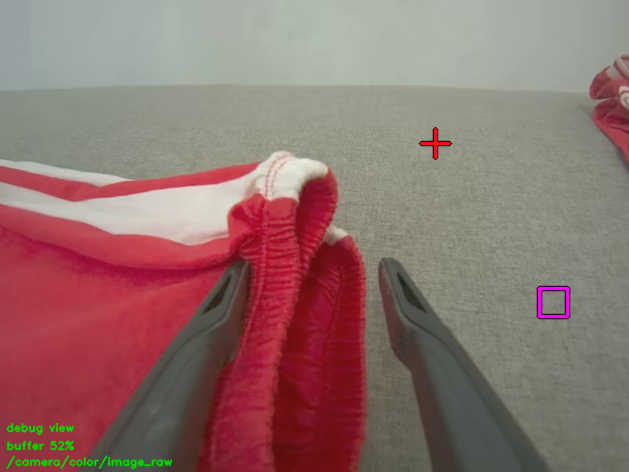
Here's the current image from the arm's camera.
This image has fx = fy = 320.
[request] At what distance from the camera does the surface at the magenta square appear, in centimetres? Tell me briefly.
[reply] The depth is 12.6 cm.
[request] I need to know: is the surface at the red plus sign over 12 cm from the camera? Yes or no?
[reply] Yes.
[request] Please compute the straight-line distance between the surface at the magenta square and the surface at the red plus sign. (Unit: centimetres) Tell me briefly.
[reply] My estimate is 12.8 cm.
